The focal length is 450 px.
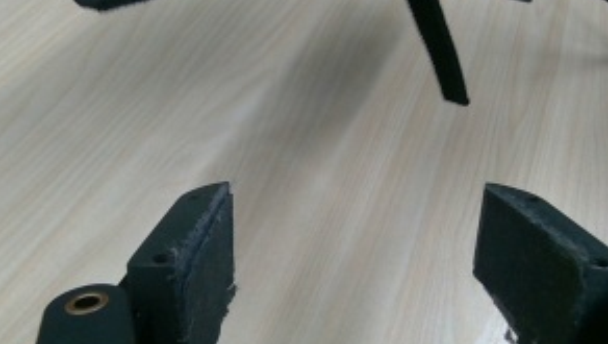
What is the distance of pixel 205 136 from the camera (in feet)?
0.96

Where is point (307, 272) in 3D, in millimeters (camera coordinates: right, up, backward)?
(2, -53, -237)

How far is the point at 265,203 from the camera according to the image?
0.860 feet

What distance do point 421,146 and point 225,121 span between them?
0.13m

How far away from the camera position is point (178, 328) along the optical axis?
72 mm

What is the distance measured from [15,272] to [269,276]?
0.13m

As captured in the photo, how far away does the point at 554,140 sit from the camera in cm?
29.9

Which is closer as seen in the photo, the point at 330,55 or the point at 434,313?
the point at 434,313

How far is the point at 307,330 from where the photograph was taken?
218 millimetres

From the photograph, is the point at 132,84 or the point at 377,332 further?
the point at 132,84

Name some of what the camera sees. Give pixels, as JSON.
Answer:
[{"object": "straps", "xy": [427, 9]}]

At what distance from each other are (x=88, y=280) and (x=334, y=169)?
0.486 ft

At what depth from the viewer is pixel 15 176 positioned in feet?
0.88

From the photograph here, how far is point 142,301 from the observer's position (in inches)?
2.82

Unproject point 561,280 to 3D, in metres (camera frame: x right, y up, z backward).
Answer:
(0.043, -0.018, -0.073)

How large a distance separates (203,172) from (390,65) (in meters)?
0.16

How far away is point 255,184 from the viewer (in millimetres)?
270

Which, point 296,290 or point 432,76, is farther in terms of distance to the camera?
point 432,76
